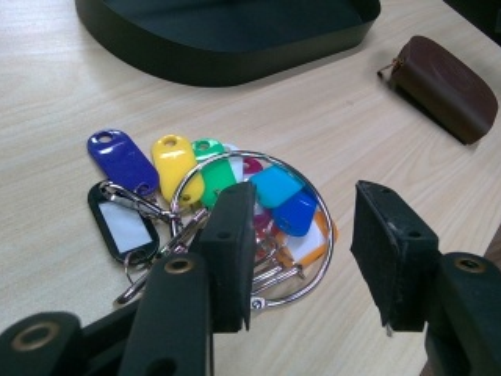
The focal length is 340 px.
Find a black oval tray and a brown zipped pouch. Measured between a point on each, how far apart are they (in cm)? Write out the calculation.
Black oval tray: at (177, 66), depth: about 21.2 cm
Brown zipped pouch: at (446, 86), depth: about 29.5 cm
Gap across the image: about 21.2 cm
Depth gap = 29.5 - 21.2 = 8.3 cm
Straight-line distance = sqrt(gap across the image^2 + depth gap^2) = sqrt(21.2^2 + 8.3^2) = 22.8 cm
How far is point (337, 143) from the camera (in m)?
0.249
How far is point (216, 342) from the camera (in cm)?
14.7
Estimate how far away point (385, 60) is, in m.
0.350
